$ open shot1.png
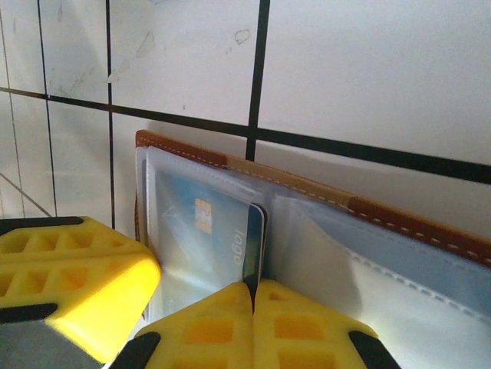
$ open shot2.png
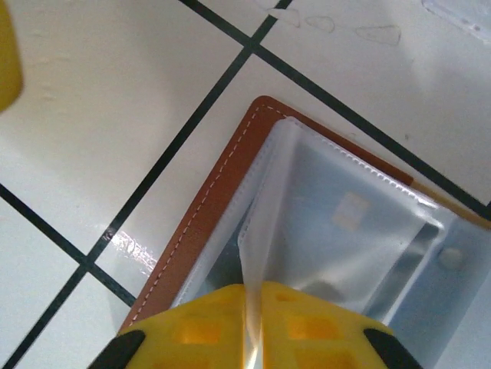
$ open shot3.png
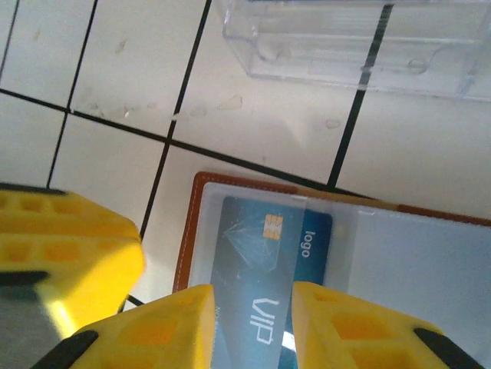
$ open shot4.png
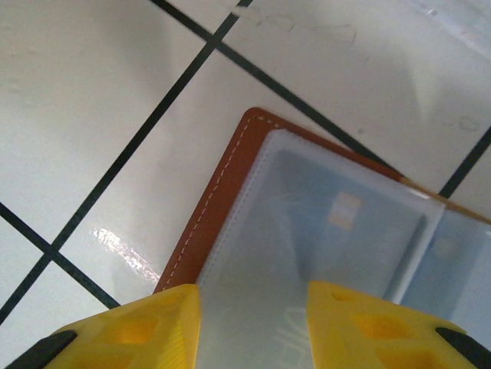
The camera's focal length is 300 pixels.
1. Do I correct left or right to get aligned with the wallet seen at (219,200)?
Left.
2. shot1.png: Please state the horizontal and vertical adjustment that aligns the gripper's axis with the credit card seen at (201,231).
1.7 centimetres to the left, then 1.1 centimetres up.
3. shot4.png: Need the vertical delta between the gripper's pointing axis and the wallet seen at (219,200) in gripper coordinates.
2.1 centimetres up.
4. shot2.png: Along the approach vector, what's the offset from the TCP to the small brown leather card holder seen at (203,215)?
2.3 centimetres.
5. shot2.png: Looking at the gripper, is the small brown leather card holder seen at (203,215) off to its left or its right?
Left.
